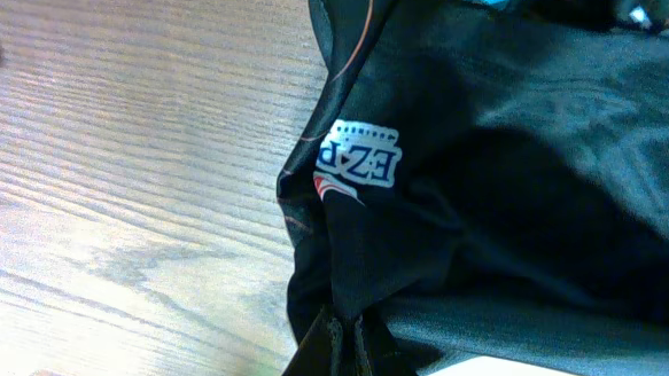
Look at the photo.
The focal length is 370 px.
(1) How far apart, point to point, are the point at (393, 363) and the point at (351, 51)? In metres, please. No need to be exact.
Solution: 0.11 metres.
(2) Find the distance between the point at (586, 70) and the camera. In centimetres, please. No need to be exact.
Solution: 12 centimetres.
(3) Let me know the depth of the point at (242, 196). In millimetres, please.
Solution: 184 millimetres.
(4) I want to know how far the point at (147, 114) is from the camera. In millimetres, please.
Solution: 176 millimetres.
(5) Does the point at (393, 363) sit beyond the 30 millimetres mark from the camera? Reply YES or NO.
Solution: YES.
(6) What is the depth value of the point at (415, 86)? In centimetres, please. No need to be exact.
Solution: 14 centimetres.
